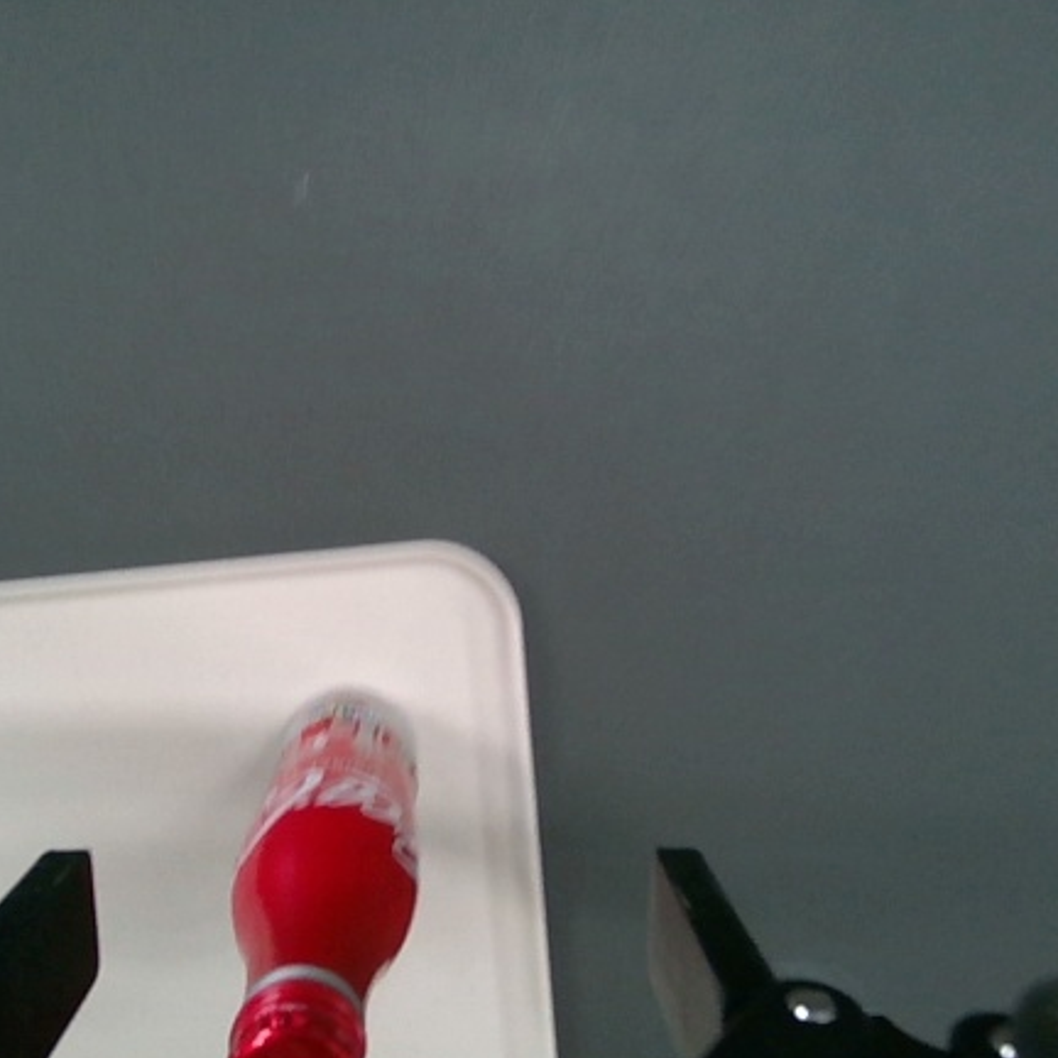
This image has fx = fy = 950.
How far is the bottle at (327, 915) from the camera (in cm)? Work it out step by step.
Physical size ≈ 4.9 cm
Edges: (234, 911), (413, 920)
Size in pixels = √((413 − 234)² + (920 − 911)²) = 179 px
Depth = focal length × physical size ÷ size in pixels = 950 × 4.9 ÷ 179 = 26.0 cm
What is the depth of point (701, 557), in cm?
36.5
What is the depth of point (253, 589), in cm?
35.9
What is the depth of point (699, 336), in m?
0.355
